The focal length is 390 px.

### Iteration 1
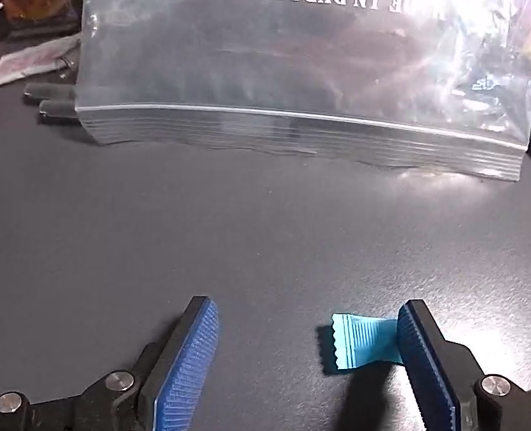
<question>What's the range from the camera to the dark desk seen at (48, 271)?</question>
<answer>About 14.2 cm.</answer>
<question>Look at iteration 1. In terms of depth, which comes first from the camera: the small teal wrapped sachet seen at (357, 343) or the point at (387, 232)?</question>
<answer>Pretty sure it's the small teal wrapped sachet seen at (357, 343).</answer>
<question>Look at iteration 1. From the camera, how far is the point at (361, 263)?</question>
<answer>Somewhere near 14.5 cm.</answer>

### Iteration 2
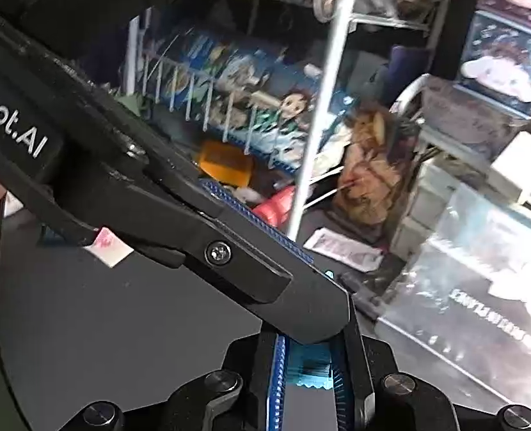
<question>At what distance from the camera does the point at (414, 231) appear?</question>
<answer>Looks like 42.1 cm.</answer>
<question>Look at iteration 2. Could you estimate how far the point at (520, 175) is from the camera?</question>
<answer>I'd say 29.3 cm.</answer>
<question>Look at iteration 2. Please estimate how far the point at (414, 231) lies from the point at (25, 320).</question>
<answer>Roughly 41.2 cm in a straight line.</answer>
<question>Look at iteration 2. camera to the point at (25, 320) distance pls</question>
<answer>It's roughly 30.2 cm from the lens.</answer>
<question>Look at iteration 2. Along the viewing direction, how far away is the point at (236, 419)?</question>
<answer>It's 7.4 cm away.</answer>
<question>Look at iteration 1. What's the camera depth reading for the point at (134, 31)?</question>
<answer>About 15.9 cm.</answer>
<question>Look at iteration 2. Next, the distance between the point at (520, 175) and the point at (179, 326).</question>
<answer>Around 32.9 cm.</answer>
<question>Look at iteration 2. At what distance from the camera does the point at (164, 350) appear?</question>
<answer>Roughly 31.0 cm.</answer>
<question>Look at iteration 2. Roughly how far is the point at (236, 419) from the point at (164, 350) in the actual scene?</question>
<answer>Somewhere around 25.8 cm.</answer>
